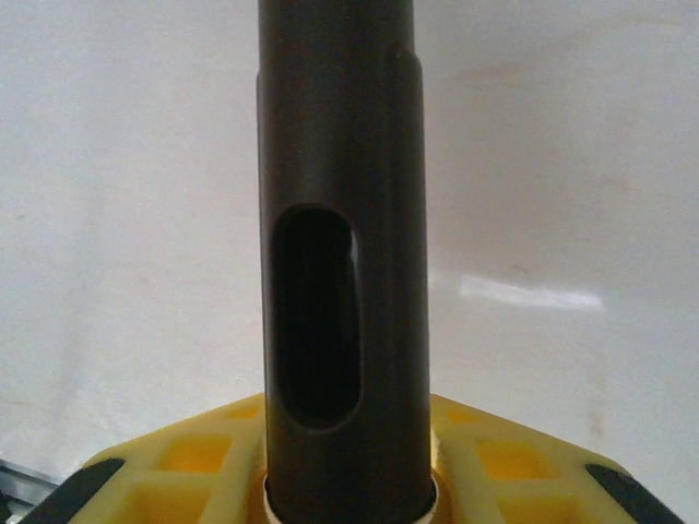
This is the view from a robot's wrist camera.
distance from camera to the surface at <155, 216>?
Answer:
150 mm
distance from camera to the brush near <341, 273>?
Answer:
59 mm
distance from camera to the surface at <667, 299>?
Answer:
110 mm
distance from camera to the surface at <566, 173>?
Answer:
105 mm
distance from camera to the surface at <443, 503>?
Answer:
64 mm
distance from camera to the surface at <689, 149>?
Answer:
96 mm
What's the z-distance of the surface at <465, 425> from the camera?
Answer:
78 mm
